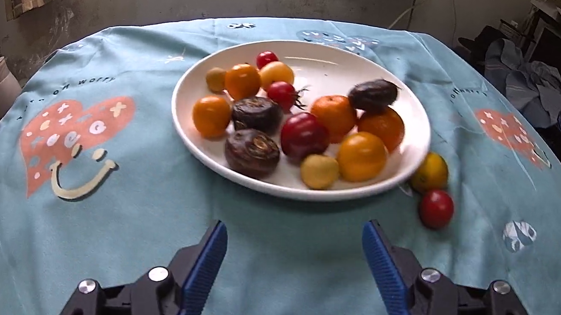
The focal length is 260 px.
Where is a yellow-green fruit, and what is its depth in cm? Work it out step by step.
Position in the image: (318, 169)
Opposite edges: (300, 171), (338, 171)
Apparent size = 338 - 300 = 38 px
Physical size ≈ 2.8 cm
Distance from the camera = focal length × physical size / apparent size = 260 × 2.8 / 38 = 19.2 cm
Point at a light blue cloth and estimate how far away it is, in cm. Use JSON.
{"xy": [294, 288], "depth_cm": 15.2}
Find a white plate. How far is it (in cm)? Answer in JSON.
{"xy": [327, 70], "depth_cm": 33.4}
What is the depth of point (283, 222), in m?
0.184
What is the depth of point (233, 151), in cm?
18.7
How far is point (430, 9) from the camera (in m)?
0.923
